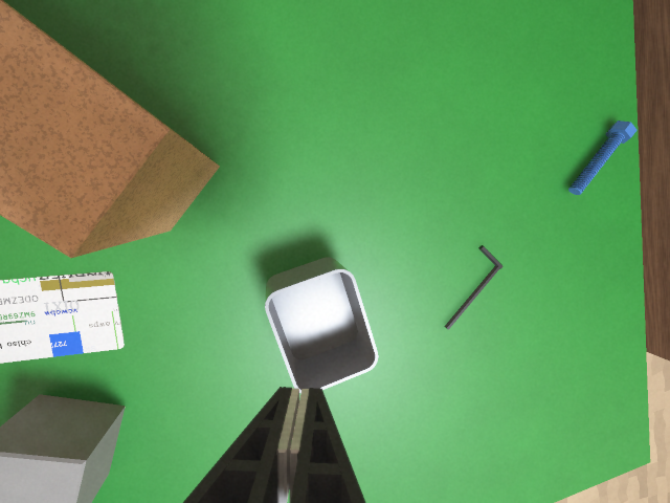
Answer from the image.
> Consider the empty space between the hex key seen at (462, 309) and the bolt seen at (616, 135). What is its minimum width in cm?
8 cm
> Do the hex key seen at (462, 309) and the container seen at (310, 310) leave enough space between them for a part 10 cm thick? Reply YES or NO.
NO
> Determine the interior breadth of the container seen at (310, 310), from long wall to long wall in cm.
5 cm
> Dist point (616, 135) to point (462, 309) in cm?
19 cm
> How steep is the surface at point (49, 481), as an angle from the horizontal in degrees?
0 degrees
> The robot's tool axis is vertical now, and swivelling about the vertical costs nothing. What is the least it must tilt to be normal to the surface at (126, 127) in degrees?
0 degrees
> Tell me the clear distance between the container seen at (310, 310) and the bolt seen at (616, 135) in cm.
20 cm
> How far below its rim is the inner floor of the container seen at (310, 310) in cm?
4 cm
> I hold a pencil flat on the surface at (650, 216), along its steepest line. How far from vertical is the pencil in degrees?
0 degrees
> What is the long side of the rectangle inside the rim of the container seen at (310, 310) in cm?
7 cm
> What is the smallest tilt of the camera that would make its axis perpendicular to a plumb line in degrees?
76 degrees
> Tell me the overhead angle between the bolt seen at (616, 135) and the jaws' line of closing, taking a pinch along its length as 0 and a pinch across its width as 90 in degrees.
53 degrees
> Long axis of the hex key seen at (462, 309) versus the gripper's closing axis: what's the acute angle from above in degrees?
50 degrees
